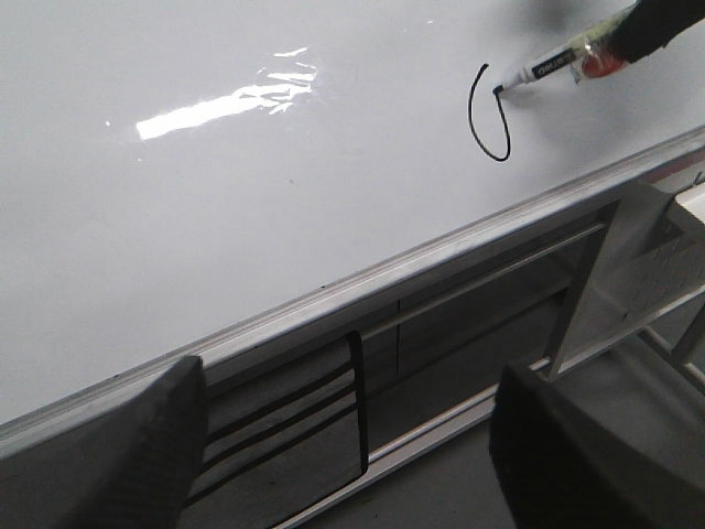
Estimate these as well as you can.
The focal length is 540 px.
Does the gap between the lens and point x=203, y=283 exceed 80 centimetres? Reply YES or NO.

NO

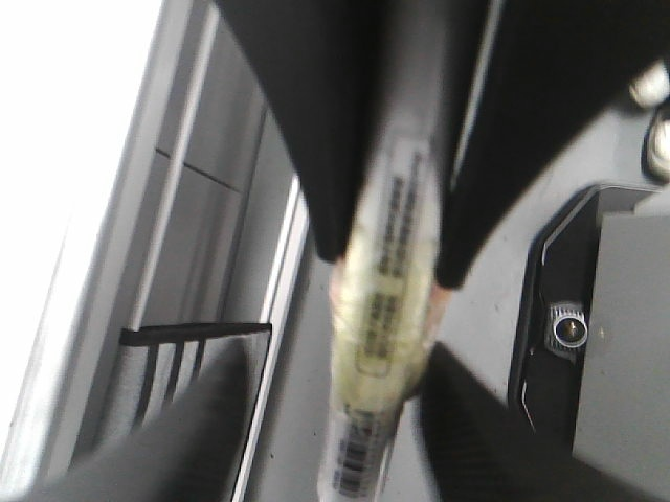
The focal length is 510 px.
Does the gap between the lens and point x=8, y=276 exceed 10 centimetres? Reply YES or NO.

YES

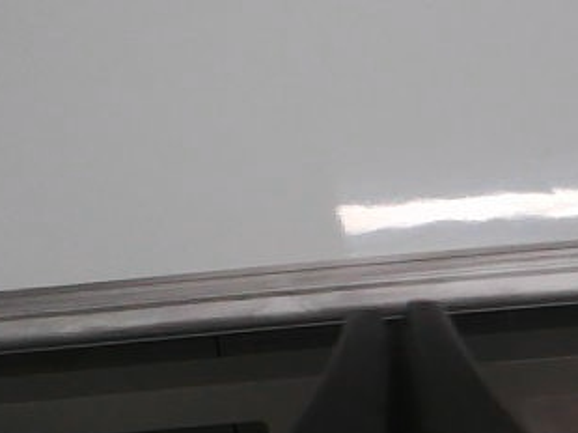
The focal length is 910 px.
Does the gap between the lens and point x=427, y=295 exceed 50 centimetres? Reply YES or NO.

NO

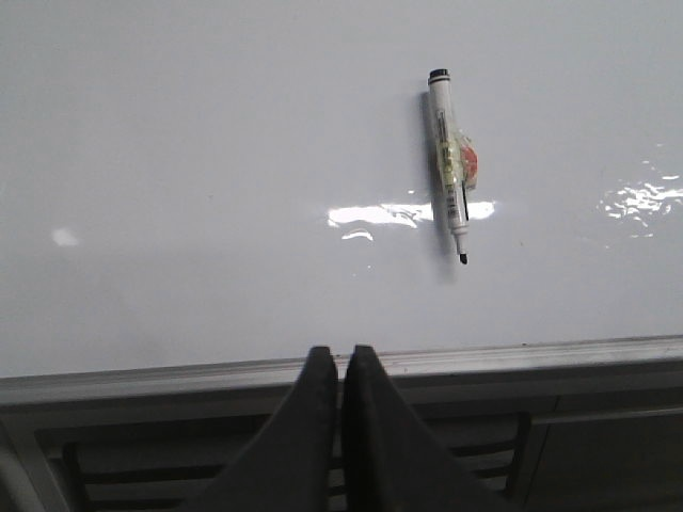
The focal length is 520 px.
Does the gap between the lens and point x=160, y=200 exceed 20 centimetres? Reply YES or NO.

YES

